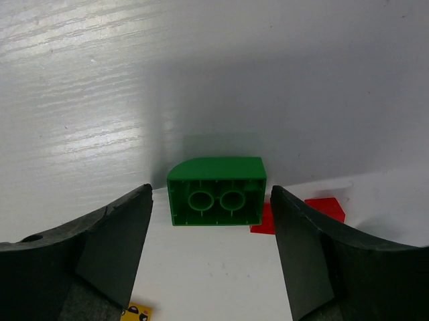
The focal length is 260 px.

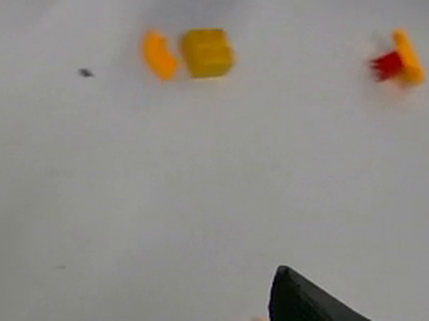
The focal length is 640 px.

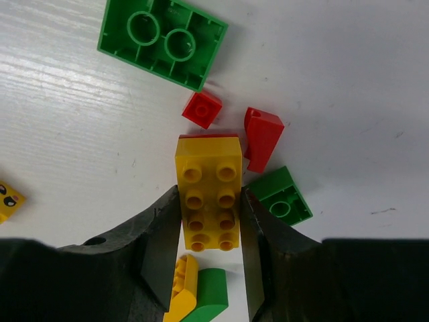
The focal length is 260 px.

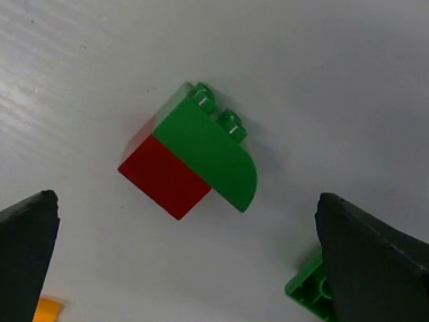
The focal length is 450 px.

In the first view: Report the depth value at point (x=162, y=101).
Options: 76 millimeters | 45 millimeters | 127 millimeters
127 millimeters
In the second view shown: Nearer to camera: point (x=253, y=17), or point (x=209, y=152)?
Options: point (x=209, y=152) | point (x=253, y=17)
point (x=209, y=152)
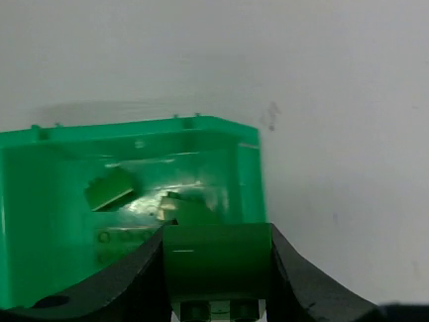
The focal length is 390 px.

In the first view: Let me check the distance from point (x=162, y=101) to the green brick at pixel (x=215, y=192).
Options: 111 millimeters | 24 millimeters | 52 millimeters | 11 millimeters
52 millimeters
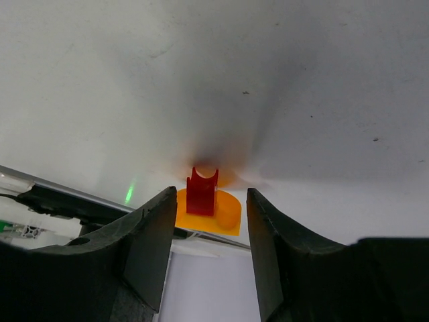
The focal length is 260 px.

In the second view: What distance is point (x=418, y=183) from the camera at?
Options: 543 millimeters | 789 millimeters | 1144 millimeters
543 millimeters
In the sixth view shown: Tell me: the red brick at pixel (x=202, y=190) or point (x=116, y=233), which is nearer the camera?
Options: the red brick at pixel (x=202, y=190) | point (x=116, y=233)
point (x=116, y=233)
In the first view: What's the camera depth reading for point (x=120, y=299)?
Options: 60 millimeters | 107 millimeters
107 millimeters
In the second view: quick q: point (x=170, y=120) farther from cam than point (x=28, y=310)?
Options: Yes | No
Yes
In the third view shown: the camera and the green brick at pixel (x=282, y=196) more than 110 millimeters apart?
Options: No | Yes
Yes
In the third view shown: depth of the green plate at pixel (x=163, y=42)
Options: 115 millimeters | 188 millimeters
115 millimeters
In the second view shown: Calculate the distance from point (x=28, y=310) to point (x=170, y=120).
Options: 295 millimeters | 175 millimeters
175 millimeters
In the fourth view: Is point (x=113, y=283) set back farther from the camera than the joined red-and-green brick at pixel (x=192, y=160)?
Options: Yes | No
Yes
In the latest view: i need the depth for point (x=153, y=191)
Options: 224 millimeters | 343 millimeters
224 millimeters
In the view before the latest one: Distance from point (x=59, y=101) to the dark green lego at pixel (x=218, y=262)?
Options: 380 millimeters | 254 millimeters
254 millimeters
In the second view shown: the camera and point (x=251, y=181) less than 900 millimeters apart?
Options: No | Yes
Yes
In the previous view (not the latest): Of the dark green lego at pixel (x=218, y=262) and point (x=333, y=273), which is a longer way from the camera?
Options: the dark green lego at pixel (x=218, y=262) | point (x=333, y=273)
point (x=333, y=273)
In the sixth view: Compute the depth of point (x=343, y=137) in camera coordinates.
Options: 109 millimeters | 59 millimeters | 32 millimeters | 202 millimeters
109 millimeters
